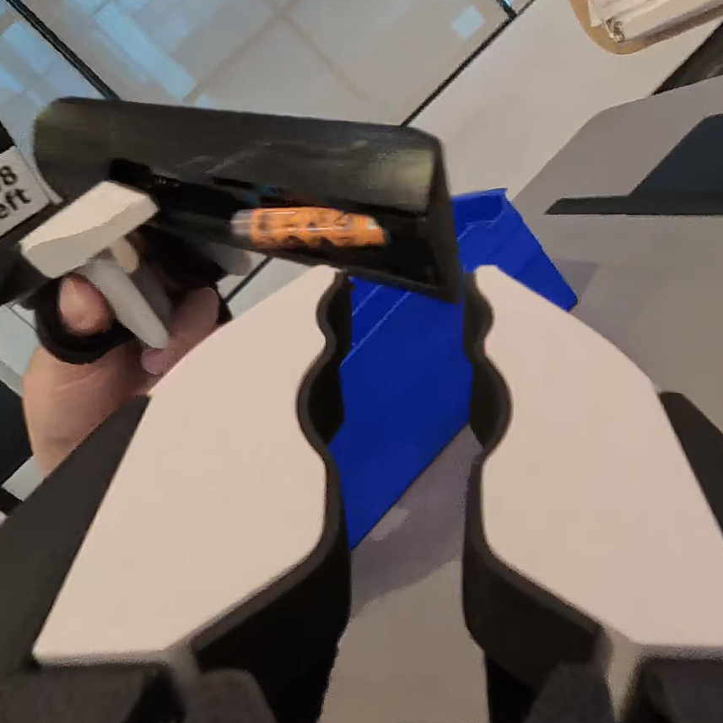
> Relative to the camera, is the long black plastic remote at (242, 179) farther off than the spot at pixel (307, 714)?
no
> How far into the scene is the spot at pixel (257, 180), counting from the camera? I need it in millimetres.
approximately 181mm
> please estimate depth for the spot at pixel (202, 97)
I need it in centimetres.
approximately 285.8cm
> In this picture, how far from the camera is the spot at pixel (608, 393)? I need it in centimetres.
approximately 9.3cm
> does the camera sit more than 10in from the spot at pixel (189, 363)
no
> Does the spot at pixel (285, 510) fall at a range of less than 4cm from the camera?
no
